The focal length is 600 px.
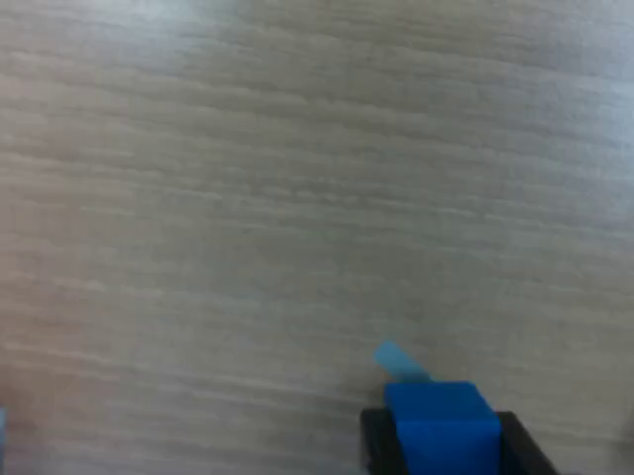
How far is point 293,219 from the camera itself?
0.570 ft

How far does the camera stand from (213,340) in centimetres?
17.9

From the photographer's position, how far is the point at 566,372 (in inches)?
7.24

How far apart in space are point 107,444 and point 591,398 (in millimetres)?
147

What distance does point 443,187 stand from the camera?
0.174 metres

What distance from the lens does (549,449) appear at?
0.188 metres

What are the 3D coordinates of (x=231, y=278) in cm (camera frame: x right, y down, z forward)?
(-2.5, 1.1, 17.6)

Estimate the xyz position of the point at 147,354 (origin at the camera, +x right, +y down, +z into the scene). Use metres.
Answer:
(-0.050, 0.034, 0.179)

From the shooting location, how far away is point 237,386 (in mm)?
182

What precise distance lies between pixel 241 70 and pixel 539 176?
0.089 metres

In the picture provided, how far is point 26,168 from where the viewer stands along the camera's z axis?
169 millimetres

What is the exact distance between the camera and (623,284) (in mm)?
180

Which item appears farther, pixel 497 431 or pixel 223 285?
pixel 223 285

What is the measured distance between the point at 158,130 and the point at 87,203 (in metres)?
0.029

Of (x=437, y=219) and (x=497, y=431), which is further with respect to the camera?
(x=437, y=219)

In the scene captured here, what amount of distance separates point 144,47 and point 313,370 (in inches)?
4.08

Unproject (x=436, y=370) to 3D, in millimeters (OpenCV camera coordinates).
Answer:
(36, 40, 183)

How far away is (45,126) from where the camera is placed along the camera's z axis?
0.549 feet

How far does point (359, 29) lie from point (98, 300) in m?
0.106

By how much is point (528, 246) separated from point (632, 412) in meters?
0.062
